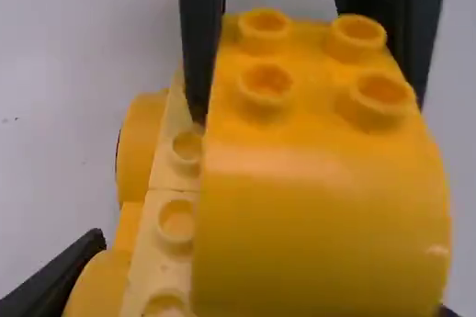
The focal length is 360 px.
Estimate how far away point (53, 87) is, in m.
0.138
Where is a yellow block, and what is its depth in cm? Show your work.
Pixel: (324, 220)
Endpoints: (203, 159), (444, 179)
Size in pixels = √((444 − 203)² + (179 − 159)²) = 242 px
Real size ≈ 3.3 cm
Depth = focal length × real size ÷ size in pixels = 360 × 3.3 ÷ 242 = 4.9 cm
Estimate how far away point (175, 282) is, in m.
0.059
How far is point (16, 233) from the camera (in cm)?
10.4
